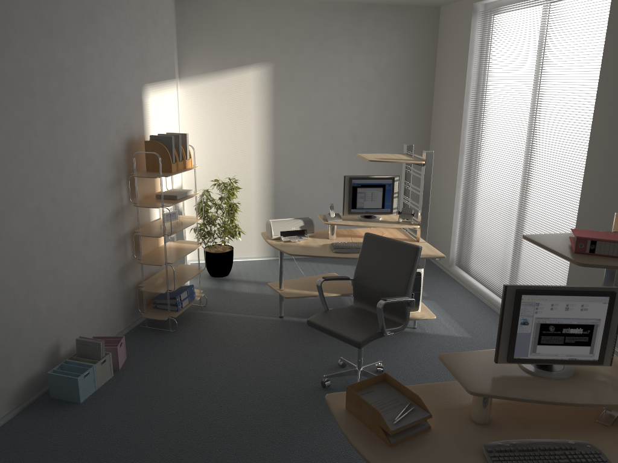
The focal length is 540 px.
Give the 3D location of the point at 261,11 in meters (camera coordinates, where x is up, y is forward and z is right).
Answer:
(2.41, 5.86, -0.52)

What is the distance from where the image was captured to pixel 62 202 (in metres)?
3.80

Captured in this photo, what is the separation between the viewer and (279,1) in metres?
5.86

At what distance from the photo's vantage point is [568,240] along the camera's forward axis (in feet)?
7.86

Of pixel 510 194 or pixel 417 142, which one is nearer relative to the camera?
pixel 510 194

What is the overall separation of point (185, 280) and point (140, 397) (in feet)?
4.33

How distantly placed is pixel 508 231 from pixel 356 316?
2.12 meters

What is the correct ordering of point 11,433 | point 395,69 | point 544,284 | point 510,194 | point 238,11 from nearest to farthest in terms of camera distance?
point 11,433, point 544,284, point 510,194, point 238,11, point 395,69

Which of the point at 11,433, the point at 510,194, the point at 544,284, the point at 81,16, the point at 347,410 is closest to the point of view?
the point at 347,410

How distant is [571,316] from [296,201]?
14.6 ft

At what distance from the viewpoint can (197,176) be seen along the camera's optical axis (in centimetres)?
620

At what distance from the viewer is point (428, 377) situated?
13.3ft

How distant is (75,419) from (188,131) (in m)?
3.50

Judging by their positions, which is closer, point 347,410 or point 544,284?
point 347,410

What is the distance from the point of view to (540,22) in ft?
14.8

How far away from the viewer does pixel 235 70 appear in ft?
19.6

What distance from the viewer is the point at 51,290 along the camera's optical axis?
3.77 metres

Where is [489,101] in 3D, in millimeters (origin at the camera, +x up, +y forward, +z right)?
(1305, 5371, 1808)

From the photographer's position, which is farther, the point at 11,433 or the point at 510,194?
the point at 510,194

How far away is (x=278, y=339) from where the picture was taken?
4.60m

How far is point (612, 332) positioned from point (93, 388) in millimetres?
3261

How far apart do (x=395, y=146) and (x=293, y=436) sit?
13.6ft

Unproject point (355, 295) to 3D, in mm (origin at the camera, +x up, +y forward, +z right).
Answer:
(-489, 4073, 351)
